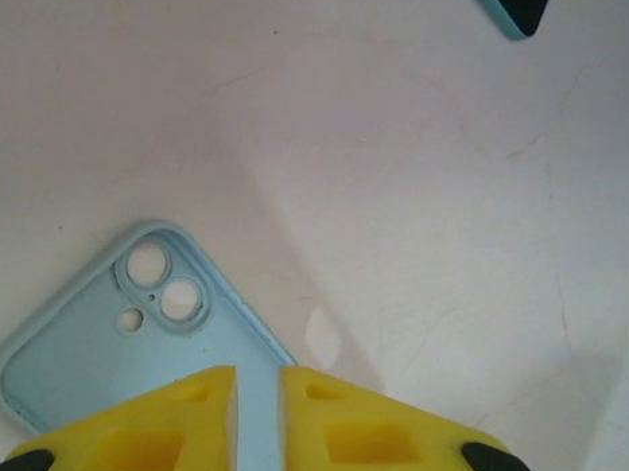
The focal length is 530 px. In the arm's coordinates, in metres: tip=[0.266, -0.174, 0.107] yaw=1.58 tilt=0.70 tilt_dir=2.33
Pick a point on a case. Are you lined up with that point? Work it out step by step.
Case: at (86, 345)
Going straight down, the gripper lands at: (112, 308)
Offset right in the picture ≈ -0.008 m
Offset up in the picture ≈ -0.011 m
Picture right, in the arm's axes = (cos(yaw), sin(yaw)) = (cos(1.58), sin(1.58)) = (-0.009, 1.000)
Picture up, in the arm's axes = (-sin(yaw), cos(yaw)) = (-1.000, -0.009)
Move = offset right × picture right + offset up × picture up = -0.008 × (-0.009, 1.000) + (-0.011) × (-1.000, -0.009) = (0.011, -0.008) m
Target = tip + move = (0.266, -0.174) + (0.011, -0.008) = (0.277, -0.182) m
Distance to move = √(0.011² + (-0.008)²) = 0.014 m
Lined up (within 0.02 m)? 0.014 < 0.02, so yes
